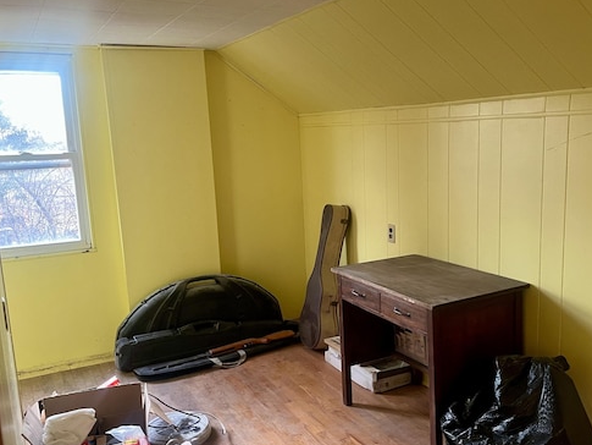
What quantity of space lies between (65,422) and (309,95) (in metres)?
2.64

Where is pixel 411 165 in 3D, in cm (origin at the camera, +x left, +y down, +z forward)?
(-66, -32, 335)

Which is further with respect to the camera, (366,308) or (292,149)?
(292,149)

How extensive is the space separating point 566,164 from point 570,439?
3.51ft

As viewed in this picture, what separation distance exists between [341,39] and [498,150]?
3.22 feet

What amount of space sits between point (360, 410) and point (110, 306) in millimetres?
2017

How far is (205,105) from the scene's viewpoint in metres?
4.23

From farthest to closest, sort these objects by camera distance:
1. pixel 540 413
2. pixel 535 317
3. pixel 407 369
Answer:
pixel 407 369
pixel 535 317
pixel 540 413

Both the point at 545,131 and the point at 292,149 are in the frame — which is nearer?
the point at 545,131

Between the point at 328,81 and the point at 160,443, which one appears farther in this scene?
the point at 328,81

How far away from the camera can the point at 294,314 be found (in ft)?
15.8

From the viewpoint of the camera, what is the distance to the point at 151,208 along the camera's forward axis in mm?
4142

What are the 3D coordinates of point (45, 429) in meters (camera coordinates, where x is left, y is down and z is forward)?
(0.91, 0.75, 2.18)

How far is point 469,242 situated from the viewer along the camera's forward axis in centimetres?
295

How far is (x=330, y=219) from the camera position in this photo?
4092 millimetres

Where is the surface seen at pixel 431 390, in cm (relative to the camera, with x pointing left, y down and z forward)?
(-57, 71, 245)

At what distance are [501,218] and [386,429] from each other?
1.18m

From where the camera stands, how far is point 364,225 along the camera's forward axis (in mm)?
3904

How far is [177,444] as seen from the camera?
2.61 meters

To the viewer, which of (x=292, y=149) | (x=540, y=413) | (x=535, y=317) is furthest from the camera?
(x=292, y=149)

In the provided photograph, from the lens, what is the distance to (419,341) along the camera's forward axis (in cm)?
330

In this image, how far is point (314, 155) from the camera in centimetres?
445

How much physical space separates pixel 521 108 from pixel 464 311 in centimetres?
92
